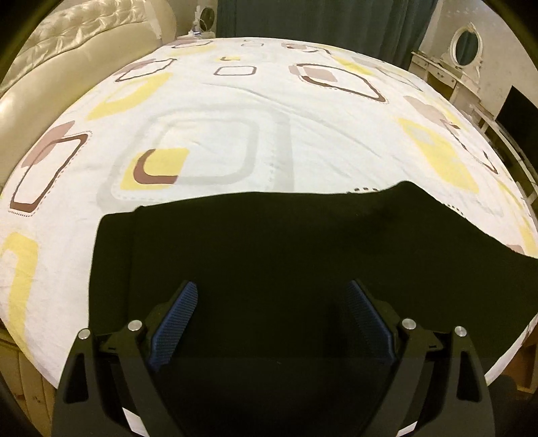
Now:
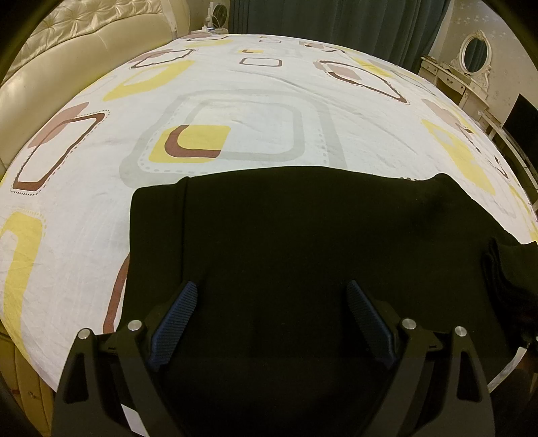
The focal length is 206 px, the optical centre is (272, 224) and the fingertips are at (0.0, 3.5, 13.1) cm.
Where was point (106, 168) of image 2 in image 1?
[86, 194]
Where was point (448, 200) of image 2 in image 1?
[408, 209]
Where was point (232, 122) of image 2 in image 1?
[192, 144]
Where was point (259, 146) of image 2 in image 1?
[211, 169]
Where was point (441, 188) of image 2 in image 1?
[399, 197]
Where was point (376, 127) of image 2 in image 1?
[338, 134]
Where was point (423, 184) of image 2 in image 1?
[373, 196]
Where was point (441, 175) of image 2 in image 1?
[403, 183]
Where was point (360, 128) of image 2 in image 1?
[319, 136]
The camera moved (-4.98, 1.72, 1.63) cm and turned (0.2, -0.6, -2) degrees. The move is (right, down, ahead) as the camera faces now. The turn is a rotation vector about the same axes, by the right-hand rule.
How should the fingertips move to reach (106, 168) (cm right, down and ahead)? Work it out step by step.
In image 1: (86, 194)
Lens distortion: too large to triangulate
Estimated depth ≈ 17.4 cm
Right of the camera ≈ -19.1 cm
Down from the camera ≈ -6.5 cm
From the fingertips = (right, down, depth) − fingertips = (-19.1, -6.5, 17.4) − (0.0, 3.5, 13.1) = (-19.1, -10.0, 4.3) cm
Between the fingers? no
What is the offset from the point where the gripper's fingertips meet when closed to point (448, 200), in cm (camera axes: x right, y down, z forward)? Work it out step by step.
In image 1: (408, 209)
Lens distortion: too large to triangulate
Estimated depth ≈ 15.5 cm
Right of the camera ≈ 18.4 cm
Down from the camera ≈ -2.5 cm
From the fingertips = (right, down, depth) − fingertips = (18.4, -2.5, 15.5) − (0.0, 3.5, 13.1) = (18.4, -6.0, 2.4) cm
Between the fingers? no
